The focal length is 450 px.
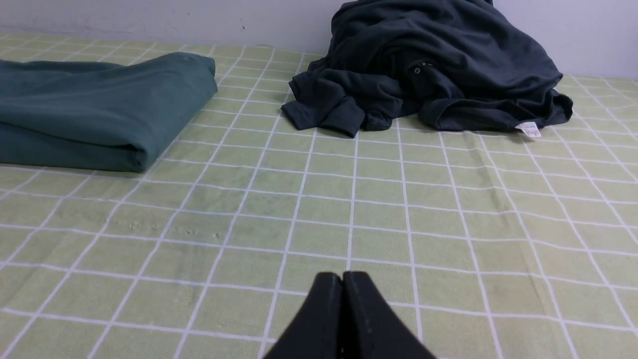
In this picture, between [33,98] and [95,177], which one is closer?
[95,177]

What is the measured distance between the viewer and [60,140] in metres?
0.414

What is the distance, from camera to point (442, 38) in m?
0.554

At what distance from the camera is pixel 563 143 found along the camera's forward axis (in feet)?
1.730

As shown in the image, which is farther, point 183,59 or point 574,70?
point 574,70

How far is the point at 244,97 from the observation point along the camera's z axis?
0.585 m

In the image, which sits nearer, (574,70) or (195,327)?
(195,327)

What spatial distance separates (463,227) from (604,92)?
18.23 inches

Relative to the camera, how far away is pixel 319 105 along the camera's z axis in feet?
1.748

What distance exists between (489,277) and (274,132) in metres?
0.280

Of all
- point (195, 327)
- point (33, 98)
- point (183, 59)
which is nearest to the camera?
point (195, 327)

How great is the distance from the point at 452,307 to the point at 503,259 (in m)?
0.072

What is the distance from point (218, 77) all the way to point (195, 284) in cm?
40.2

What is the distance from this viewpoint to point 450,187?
0.434m

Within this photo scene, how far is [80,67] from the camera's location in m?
0.596

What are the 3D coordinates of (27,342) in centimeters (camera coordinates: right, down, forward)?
(-17.7, 9.1, 26.6)

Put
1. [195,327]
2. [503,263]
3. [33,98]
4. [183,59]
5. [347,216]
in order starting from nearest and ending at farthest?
[195,327] → [503,263] → [347,216] → [33,98] → [183,59]

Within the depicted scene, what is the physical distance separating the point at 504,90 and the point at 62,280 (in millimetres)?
493

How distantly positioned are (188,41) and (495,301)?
65.1cm

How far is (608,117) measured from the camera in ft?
1.972

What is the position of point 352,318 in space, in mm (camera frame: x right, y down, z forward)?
(5, 27, 93)

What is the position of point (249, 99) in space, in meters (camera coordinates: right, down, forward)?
(-0.102, -0.113, 0.582)

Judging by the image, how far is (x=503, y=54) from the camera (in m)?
0.589
